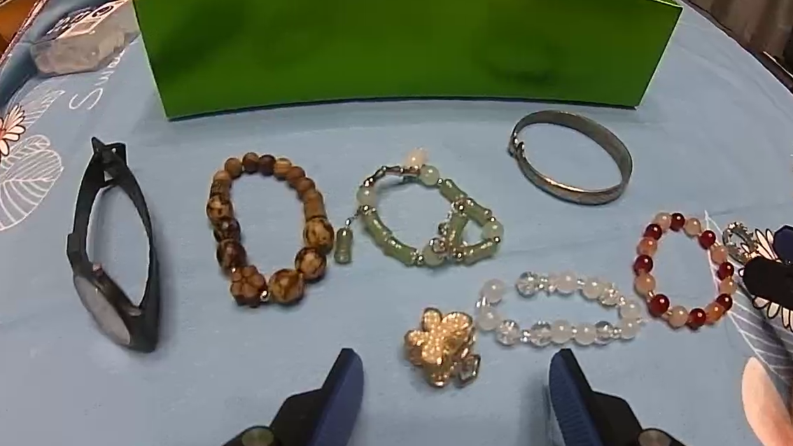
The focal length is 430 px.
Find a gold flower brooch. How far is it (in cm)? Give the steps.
Location: (444, 346)
Endpoints: (435, 308), (446, 386)
Size in the image = sqrt((446 - 435)**2 + (386 - 308)**2) = 79 px
True size ~ 2.4 cm
Distance = focal length * true size / size in the image = 430 * 2.4 / 79 = 13.1 cm
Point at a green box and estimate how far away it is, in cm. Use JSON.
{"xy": [406, 35], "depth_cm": 17.9}
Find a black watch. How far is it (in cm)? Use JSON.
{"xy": [115, 252], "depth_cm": 13.4}
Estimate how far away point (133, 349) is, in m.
0.114
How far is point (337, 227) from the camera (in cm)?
15.7
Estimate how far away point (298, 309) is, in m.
0.135
